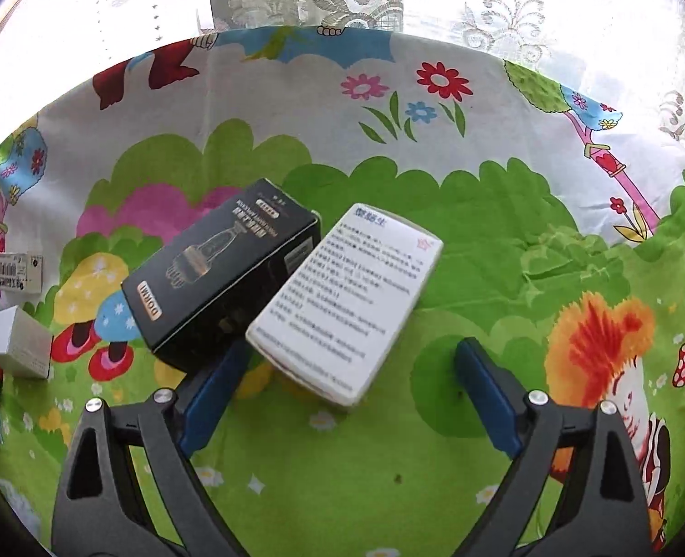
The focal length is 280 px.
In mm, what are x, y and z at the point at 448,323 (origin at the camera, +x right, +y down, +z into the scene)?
(49, 21, 123)

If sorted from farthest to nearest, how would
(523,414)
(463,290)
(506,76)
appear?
(506,76) → (463,290) → (523,414)

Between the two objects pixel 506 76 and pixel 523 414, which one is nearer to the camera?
pixel 523 414

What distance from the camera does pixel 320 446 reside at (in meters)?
0.10

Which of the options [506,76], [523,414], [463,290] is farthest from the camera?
[506,76]

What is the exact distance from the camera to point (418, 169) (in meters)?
0.16

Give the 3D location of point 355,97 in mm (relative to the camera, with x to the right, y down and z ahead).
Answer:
(8, -118, 156)

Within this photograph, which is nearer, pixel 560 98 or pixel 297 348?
pixel 297 348

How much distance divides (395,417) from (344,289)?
59mm

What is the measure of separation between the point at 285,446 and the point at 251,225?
8.9 cm

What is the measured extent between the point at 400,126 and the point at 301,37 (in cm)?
10.0

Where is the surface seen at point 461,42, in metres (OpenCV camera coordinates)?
(0.098, -0.196, 0.156)

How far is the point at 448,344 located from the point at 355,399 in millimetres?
63

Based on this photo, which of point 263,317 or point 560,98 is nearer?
point 263,317

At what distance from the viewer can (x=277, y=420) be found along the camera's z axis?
0.10 metres

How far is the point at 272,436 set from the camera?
0.10 metres

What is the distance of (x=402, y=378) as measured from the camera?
0.364 feet

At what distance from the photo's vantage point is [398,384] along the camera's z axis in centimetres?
11.0

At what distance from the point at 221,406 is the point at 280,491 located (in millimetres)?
42

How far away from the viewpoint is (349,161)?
0.518 ft

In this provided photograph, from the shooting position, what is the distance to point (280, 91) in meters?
0.15

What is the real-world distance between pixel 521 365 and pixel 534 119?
0.19 metres

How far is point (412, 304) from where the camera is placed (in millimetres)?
87
